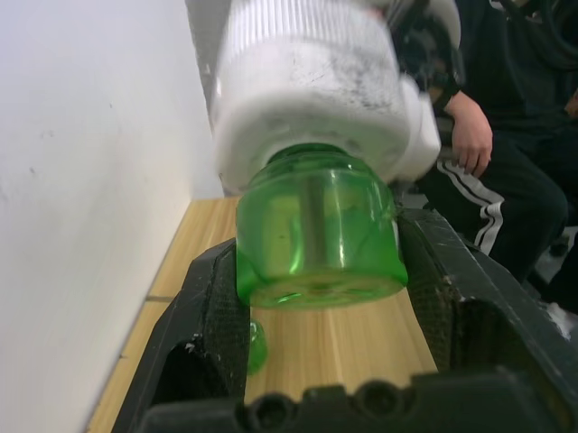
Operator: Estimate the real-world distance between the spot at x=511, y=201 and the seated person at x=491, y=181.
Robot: 66 mm
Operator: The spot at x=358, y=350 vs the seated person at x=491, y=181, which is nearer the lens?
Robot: the spot at x=358, y=350
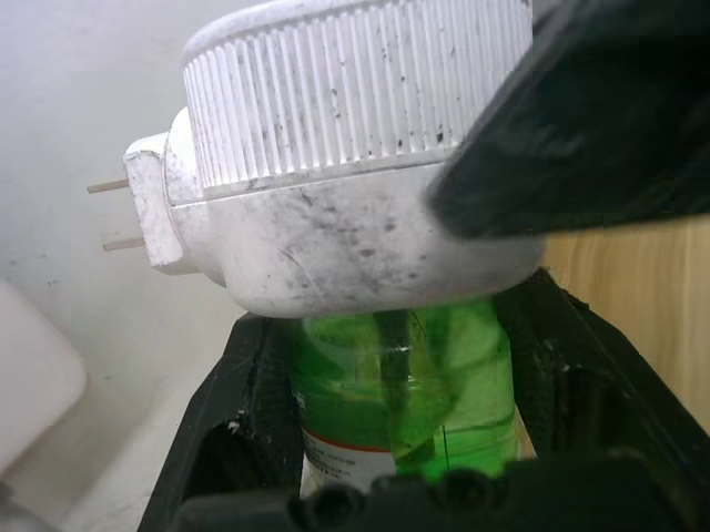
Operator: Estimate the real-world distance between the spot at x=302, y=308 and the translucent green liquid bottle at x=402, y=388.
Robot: 23 mm
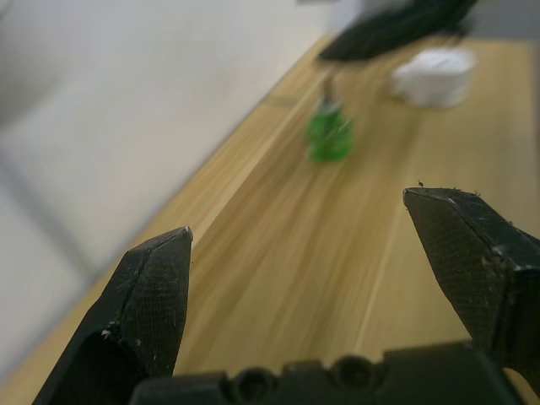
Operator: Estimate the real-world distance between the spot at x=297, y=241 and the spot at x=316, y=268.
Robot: 27 mm
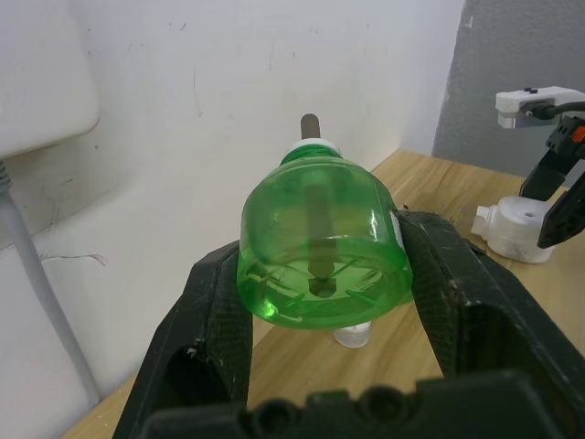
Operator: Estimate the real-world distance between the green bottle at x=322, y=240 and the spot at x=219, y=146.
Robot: 217 mm
